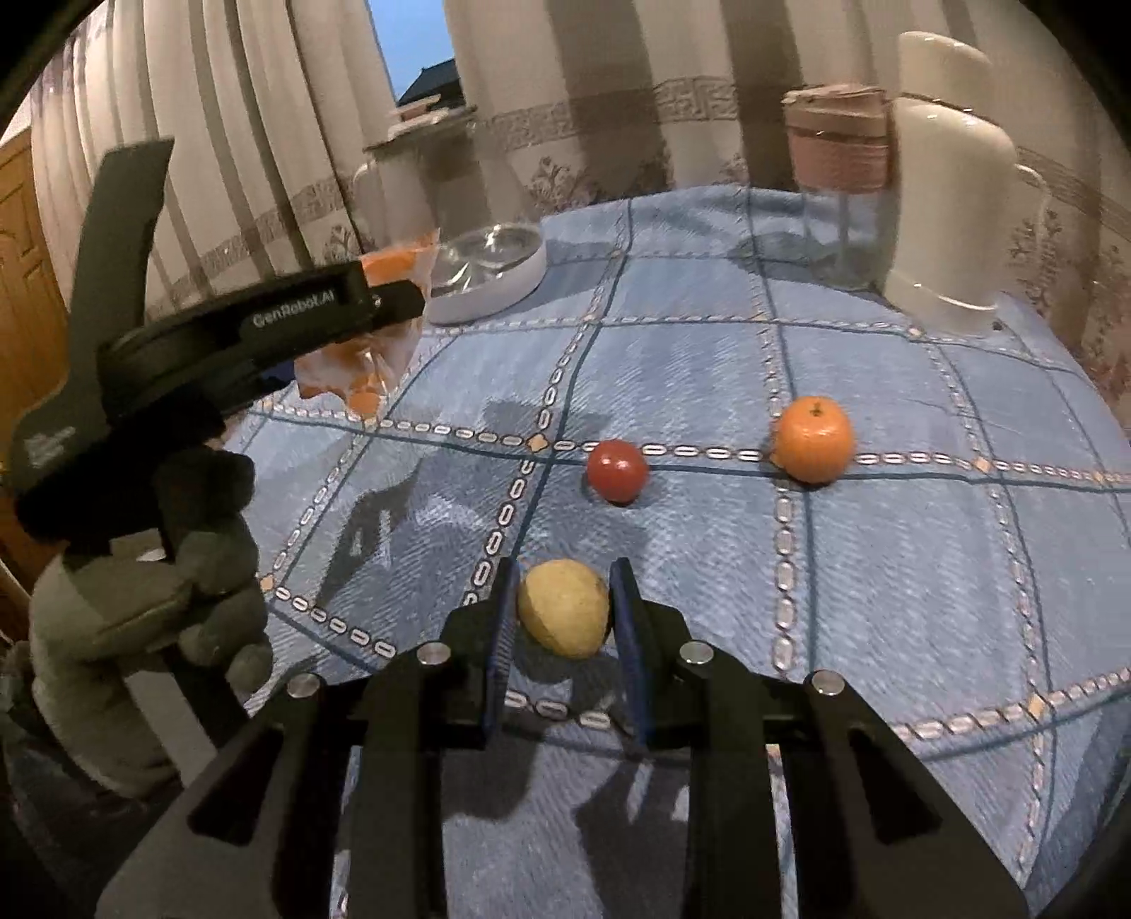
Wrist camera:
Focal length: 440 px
1. Going by the picture alone, is the yellow lemon-like fruit @ x=563, y=616 up or down from the bare orange @ x=813, y=438? One word.
down
2. In the image, does the small red fruit @ x=618, y=470 appear up or down from the yellow lemon-like fruit @ x=563, y=616?
up
3. To reach the small red fruit @ x=618, y=470, does the bare orange @ x=813, y=438 need to go left or right, judging by the image?
left
